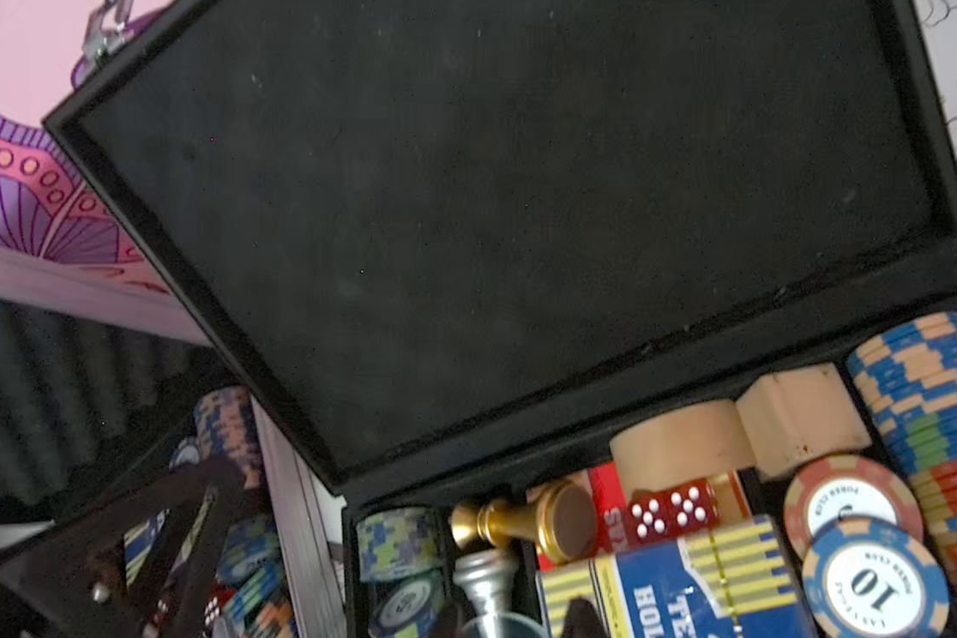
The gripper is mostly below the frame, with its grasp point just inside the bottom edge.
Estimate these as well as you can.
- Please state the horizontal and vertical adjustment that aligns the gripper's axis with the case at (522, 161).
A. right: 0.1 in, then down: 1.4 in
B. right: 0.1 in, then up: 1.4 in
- B.
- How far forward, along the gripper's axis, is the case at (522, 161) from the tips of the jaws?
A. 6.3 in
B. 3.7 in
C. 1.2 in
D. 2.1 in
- A.
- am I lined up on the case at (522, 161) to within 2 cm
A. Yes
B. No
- B.
